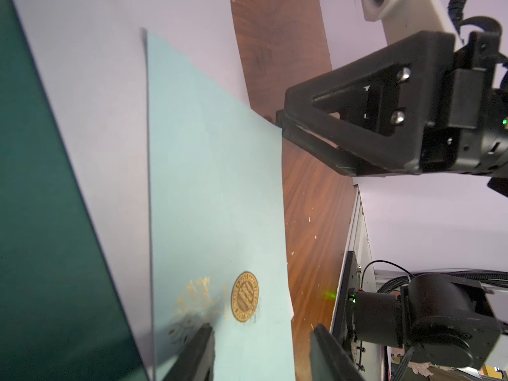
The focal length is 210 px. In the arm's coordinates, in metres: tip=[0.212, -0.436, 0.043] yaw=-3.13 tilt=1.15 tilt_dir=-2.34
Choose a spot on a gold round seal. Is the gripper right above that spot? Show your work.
Gold round seal: pixel (245, 291)
Going straight down, the gripper lands at: (220, 321)
Error right in the picture ≈ 0.021 m
Error up in the picture ≈ 0.011 m
Picture right, in the arm's axes = (cos(yaw), sin(yaw)) = (cos(-3.13), sin(-3.13)) = (-1.000, -0.012)
Picture up, in the arm's axes = (-sin(yaw), cos(yaw)) = (0.012, -1.000)
Move = error right × picture right + error up × picture up = 0.021 × (-1.000, -0.012) + 0.011 × (0.012, -1.000) = (-0.021, -0.011) m
New position = tip + move = (0.212, -0.436) + (-0.021, -0.011) = (0.191, -0.447) m
Distance to move = √((-0.021)² + (-0.011)²) = 0.024 m
Lined up (within 0.02 m)? 0.024 ≥ 0.02, so no
